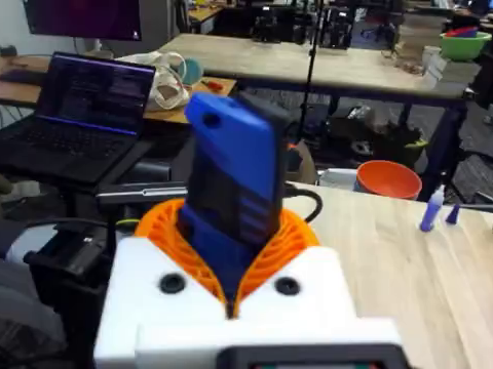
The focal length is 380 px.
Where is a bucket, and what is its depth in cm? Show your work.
Position in the image: (384, 178)
Edges: (358, 173), (421, 185)
Apparent size = √((421 − 358)² + (185 − 173)²) = 64 px
Physical size ≈ 14.9 cm
Depth = focal length × physical size ÷ apparent size = 380 × 14.9 ÷ 64 = 88.5 cm
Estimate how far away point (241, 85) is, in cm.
200.9
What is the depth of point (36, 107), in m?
1.002
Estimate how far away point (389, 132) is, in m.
2.404
